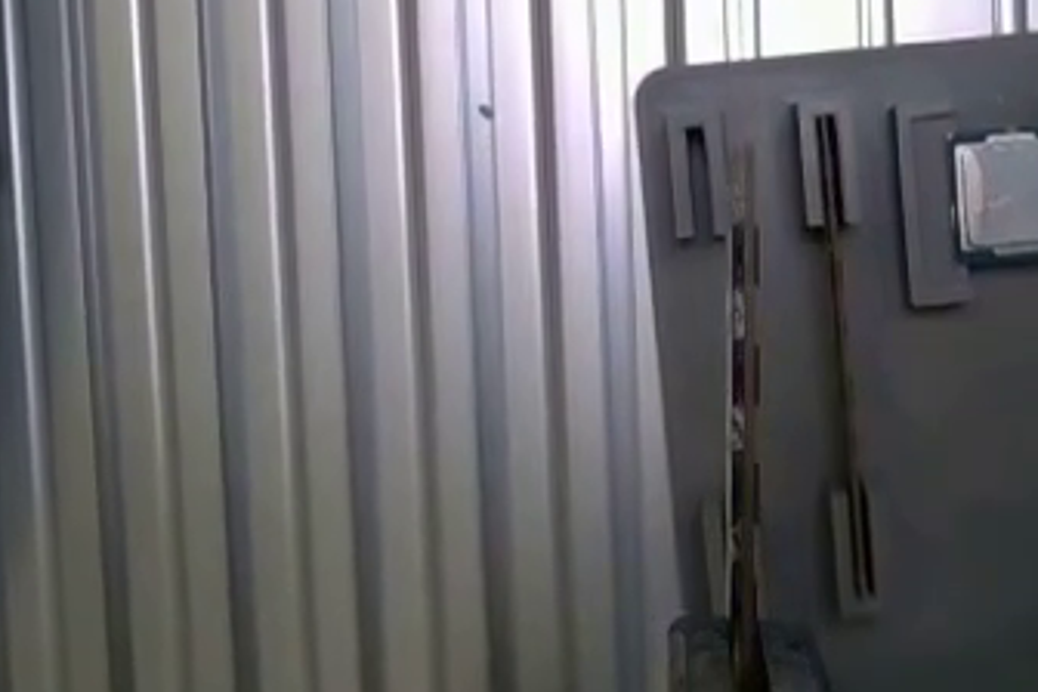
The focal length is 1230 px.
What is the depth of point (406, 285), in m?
0.364
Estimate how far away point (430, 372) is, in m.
0.365
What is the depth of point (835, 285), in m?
0.349
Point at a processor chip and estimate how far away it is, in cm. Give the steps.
Location: (1011, 174)
Edges: (1013, 130), (1020, 260)
Size in pixels = √((1020 - 1013)² + (260 - 130)²) = 130 px
Actual size ≈ 3.6 cm
Depth = focal length · actual size / size in pixels = 1230 · 3.6 / 130 = 34.1 cm
